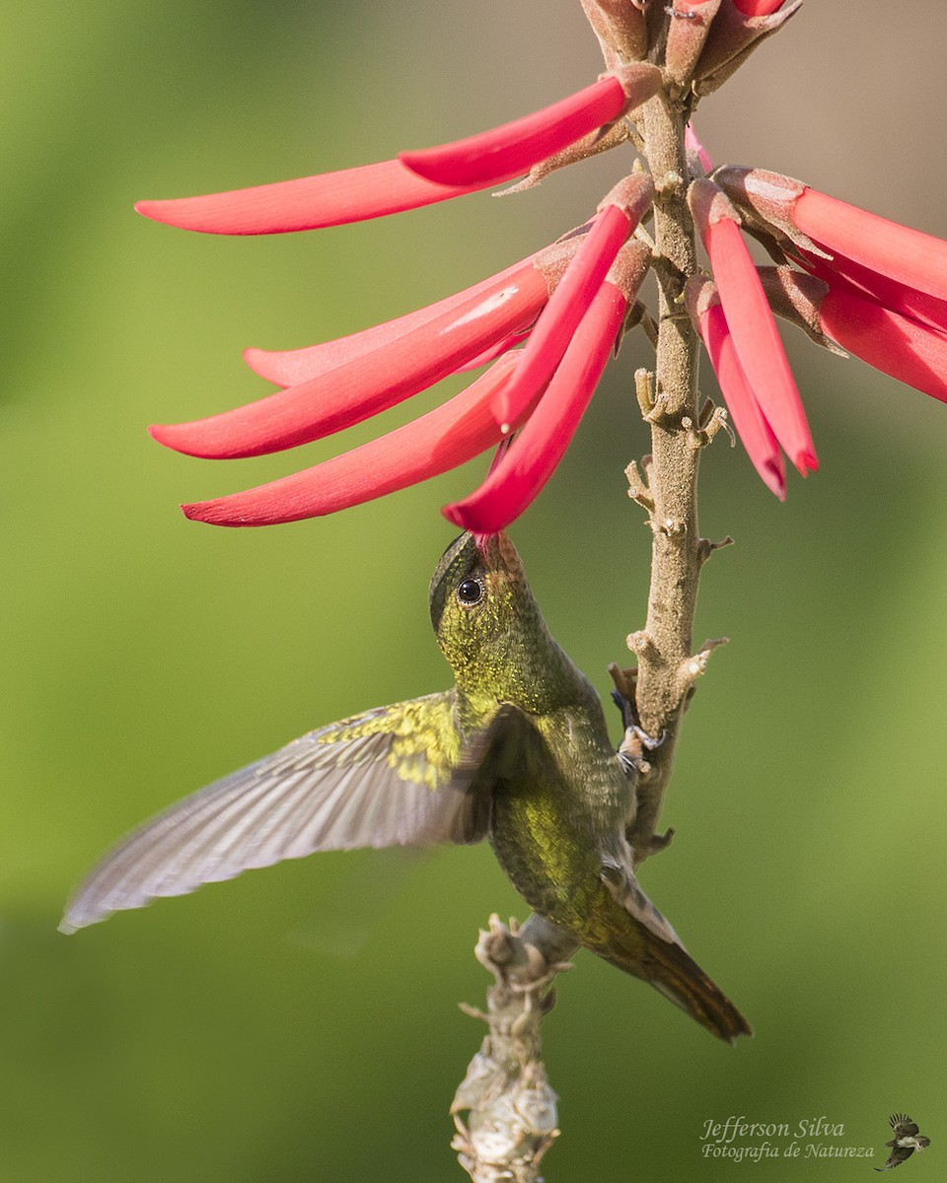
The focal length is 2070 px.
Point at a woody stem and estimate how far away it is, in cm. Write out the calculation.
Position in the image: (670, 474)
Endpoints: (658, 847), (676, 107)
Span in the image = sqrt((676 - 658)^2 + (847 - 107)^2) = 740 px
Physical span ≈ 9.2 cm
Distance = focal length * physical span / span in the image = 2070 * 9.2 / 740 = 25.7 cm
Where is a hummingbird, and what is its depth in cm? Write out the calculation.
Position in the image: (444, 788)
Endpoints: (117, 845), (633, 793)
Span in the image = sqrt((633 - 117)^2 + (845 - 793)^2) = 519 px
Physical span ≈ 8.4 cm
Distance = focal length * physical span / span in the image = 2070 * 8.4 / 519 = 33.5 cm
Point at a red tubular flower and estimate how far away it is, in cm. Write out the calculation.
Position in the image: (367, 377)
Endpoints: (179, 451), (548, 291)
Span in the image = sqrt((548 - 179)^2 + (451 - 291)^2) = 402 px
Physical span ≈ 4.9 cm
Distance = focal length * physical span / span in the image = 2070 * 4.9 / 402 = 25.2 cm
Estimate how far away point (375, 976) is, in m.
0.456
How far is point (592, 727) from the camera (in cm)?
34.3
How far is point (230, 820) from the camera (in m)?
0.313
